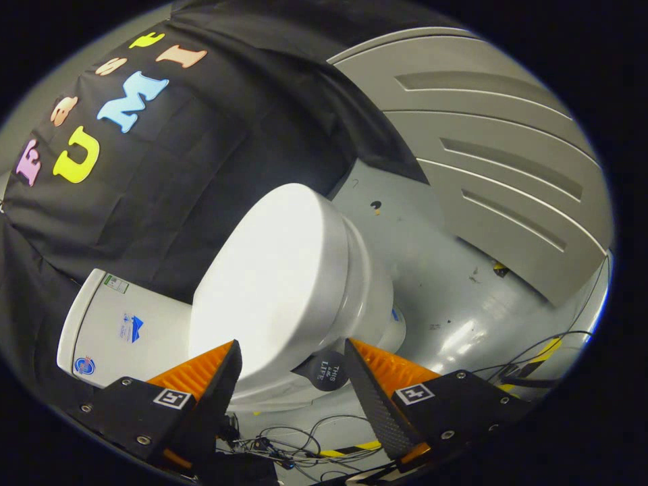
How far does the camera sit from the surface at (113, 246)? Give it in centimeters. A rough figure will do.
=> Depth: 75 cm.
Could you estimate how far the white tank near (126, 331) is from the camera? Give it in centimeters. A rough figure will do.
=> 29 cm.
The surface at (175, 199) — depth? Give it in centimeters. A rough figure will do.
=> It's roughly 87 cm from the lens.
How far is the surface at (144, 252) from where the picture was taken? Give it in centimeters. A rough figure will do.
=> 86 cm or so.
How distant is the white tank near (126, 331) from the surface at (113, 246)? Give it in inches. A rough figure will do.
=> Looks like 33 in.
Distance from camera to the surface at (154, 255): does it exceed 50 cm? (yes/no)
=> yes
